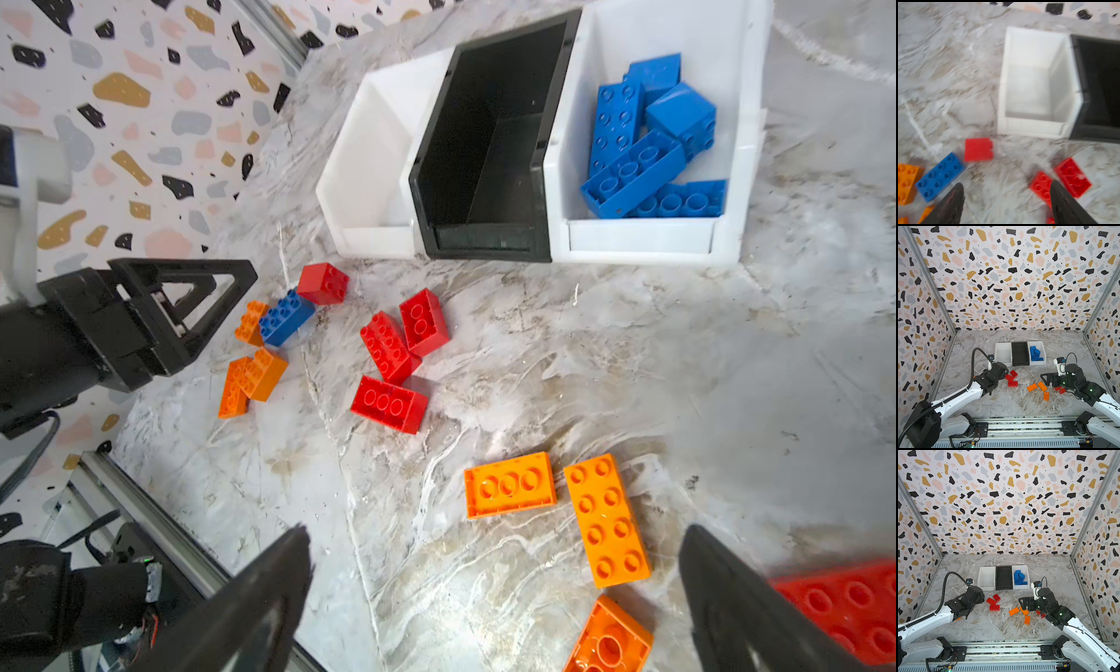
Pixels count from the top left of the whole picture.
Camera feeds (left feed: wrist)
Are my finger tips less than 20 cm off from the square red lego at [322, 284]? no
